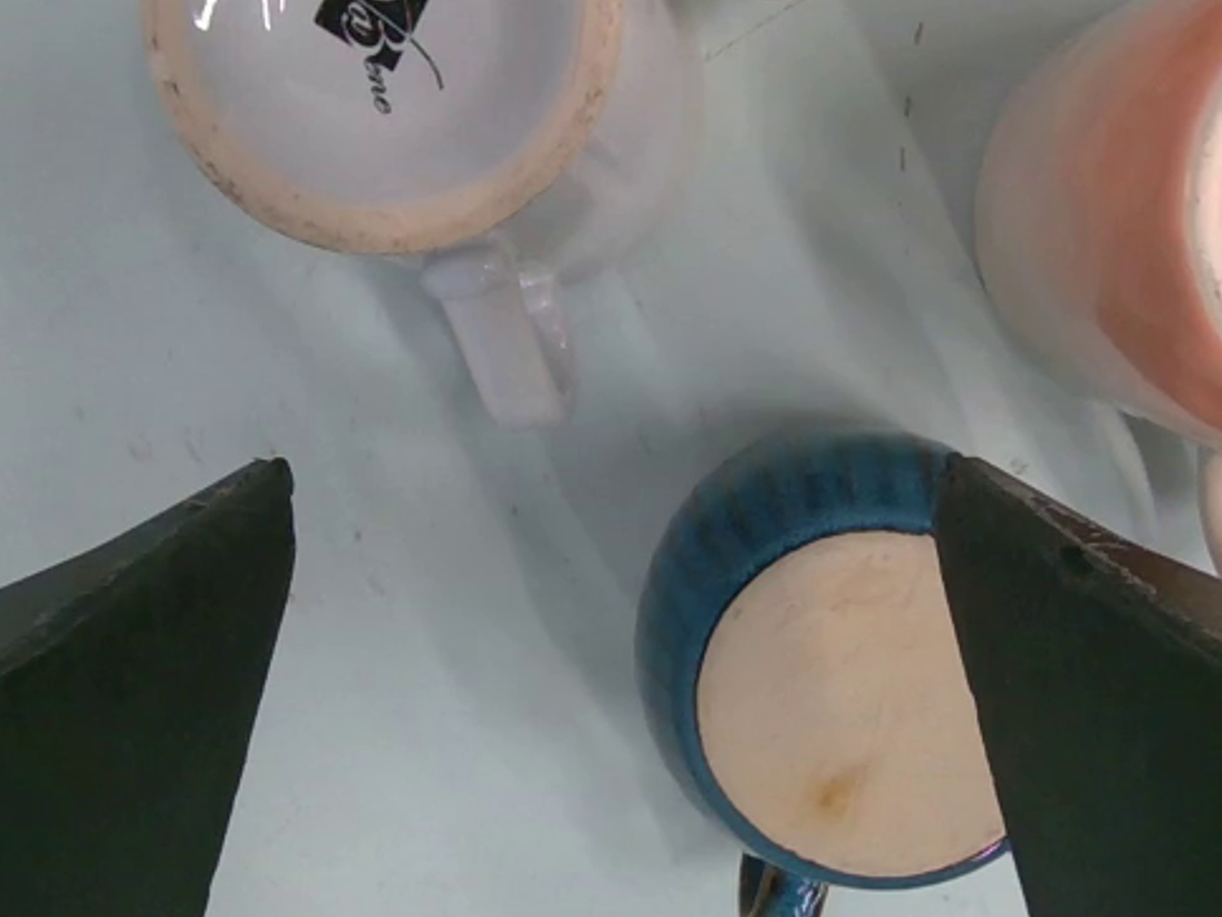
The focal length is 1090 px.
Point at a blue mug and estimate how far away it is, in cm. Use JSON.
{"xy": [809, 706], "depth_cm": 18.5}
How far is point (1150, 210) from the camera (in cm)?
15.3
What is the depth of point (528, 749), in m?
0.26
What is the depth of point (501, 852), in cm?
25.9
